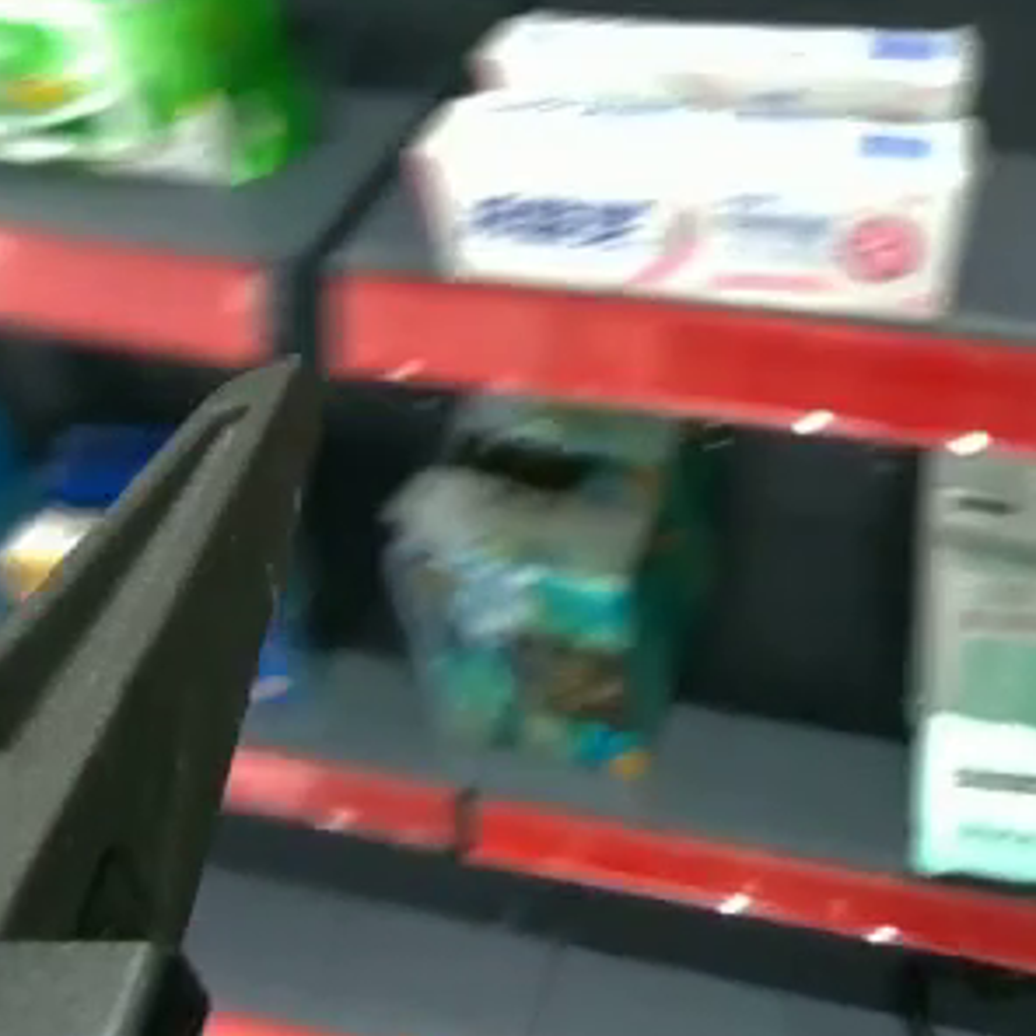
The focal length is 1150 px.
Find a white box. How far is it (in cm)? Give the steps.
Location: (838, 71)
Opposite edges: (474, 58), (974, 77)
Size in the image = √((974 − 474)² + (77 − 58)²) = 500 px
Physical size ≈ 19.3 cm
Depth = focal length × physical size ÷ size in the image = 1150 × 19.3 ÷ 500 = 44.4 cm
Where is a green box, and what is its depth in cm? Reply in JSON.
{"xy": [43, 19], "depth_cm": 41.7}
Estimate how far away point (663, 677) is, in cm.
68.4
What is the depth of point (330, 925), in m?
0.93
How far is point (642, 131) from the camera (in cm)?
39.0
